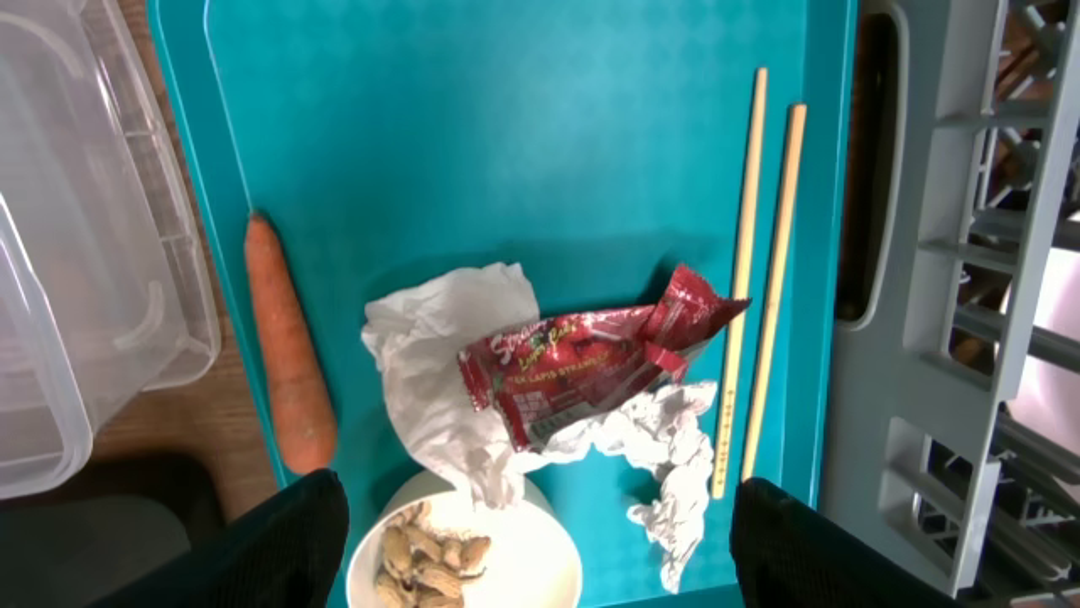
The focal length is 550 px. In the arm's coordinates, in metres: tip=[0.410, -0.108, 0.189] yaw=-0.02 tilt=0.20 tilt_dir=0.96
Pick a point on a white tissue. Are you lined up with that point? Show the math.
White tissue: pixel (432, 318)
Going straight down, the gripper lands at: (498, 270)
Error right in the image ≈ -0.032 m
Error up in the image ≈ -0.022 m
Image right, in the arm's axes = (cos(yaw), sin(yaw)) = (cos(-0.02), sin(-0.02)) = (1.000, -0.020)
Image up, in the arm's axes = (-sin(yaw), cos(yaw)) = (0.020, 1.000)
Move = error right * image right + error up * image up = -0.032 * (1.000, -0.020) + (-0.022) * (0.020, 1.000) = (-0.032, -0.021) m
Goal = tip + move = (0.410, -0.108) + (-0.032, -0.021) = (0.378, -0.129) m
Length of the move = sqrt((-0.032)^2 + (-0.021)^2) = 0.038 m
Lined up (within 0.02 m)? 0.038 >= 0.02, so no
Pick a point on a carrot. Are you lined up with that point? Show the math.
Carrot: pixel (306, 428)
Going straight down, the gripper lands at: (498, 270)
Error right in the image ≈ -0.094 m
Error up in the image ≈ -0.072 m
Image right, in the arm's axes = (cos(yaw), sin(yaw)) = (cos(-0.02), sin(-0.02)) = (1.000, -0.020)
Image up, in the arm's axes = (-sin(yaw), cos(yaw)) = (0.020, 1.000)
Move = error right * image right + error up * image up = -0.094 * (1.000, -0.020) + (-0.072) * (0.020, 1.000) = (-0.095, -0.070) m
Goal = tip + move = (0.410, -0.108) + (-0.095, -0.070) = (0.315, -0.178) m
Length of the move = sqrt((-0.095)^2 + (-0.070)^2) = 0.118 m
Lined up (within 0.02 m)? 0.118 >= 0.02, so no
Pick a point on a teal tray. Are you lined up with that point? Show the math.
Teal tray: pixel (448, 134)
Going straight down, the gripper lands at: (498, 270)
Error right in the image ≈ -0.022 m
Error up in the image ≈ 0.063 m
Image right, in the arm's axes = (cos(yaw), sin(yaw)) = (cos(-0.02), sin(-0.02)) = (1.000, -0.020)
Image up, in the arm's axes = (-sin(yaw), cos(yaw)) = (0.020, 1.000)
Move = error right * image right + error up * image up = -0.022 * (1.000, -0.020) + 0.063 * (0.020, 1.000) = (-0.021, 0.063) m
Goal = tip + move = (0.410, -0.108) + (-0.021, 0.063) = (0.389, -0.045) m
Length of the move = sqrt((-0.021)^2 + 0.063^2) = 0.066 m
Lined up (within 0.02 m)? 0.066 >= 0.02, so no
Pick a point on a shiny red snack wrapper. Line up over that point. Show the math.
Shiny red snack wrapper: pixel (561, 369)
Going straight down, the gripper lands at: (498, 270)
Error right in the image ≈ 0.028 m
Error up in the image ≈ -0.042 m
Image right, in the arm's axes = (cos(yaw), sin(yaw)) = (cos(-0.02), sin(-0.02)) = (1.000, -0.020)
Image up, in the arm's axes = (-sin(yaw), cos(yaw)) = (0.020, 1.000)
Move = error right * image right + error up * image up = 0.028 * (1.000, -0.020) + (-0.042) * (0.020, 1.000) = (0.027, -0.043) m
Goal = tip + move = (0.410, -0.108) + (0.027, -0.043) = (0.437, -0.151) m
Length of the move = sqrt(0.027^2 + (-0.043)^2) = 0.051 m
Lined up before moving (within 0.02 m)? 0.051 >= 0.02, so no
